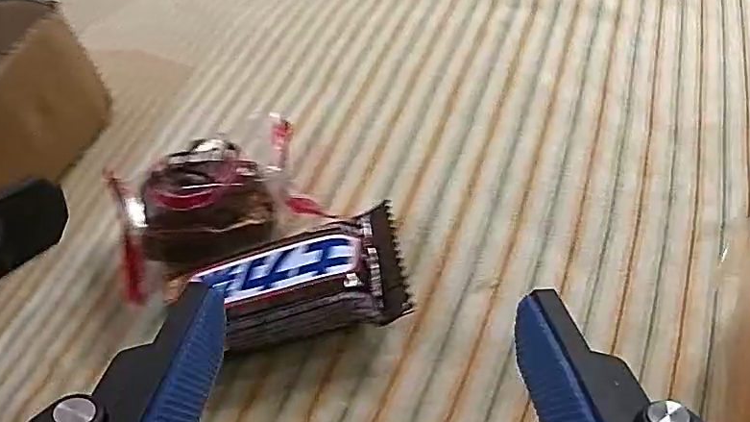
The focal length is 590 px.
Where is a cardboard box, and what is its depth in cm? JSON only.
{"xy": [2, 82], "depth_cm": 20.5}
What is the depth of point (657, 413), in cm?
7.2
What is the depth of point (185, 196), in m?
0.179
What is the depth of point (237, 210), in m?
0.183
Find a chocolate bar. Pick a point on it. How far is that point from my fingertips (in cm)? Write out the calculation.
Where the fingertips would meet: pixel (369, 311), depth ≈ 12.9 cm
Chocolate bar: pixel (326, 277), depth ≈ 15.9 cm
Ahead = object depth - fingertip depth = 15.9 - 12.9 = 3.0 cm
Right of the fingertips ≈ -1.1 cm
Down from the fingertips ≈ -0.1 cm
Total distance = √(ahead² + right² + down²) = √(3.0² + (-1.1)² + (-0.1)²) = 3.2 cm
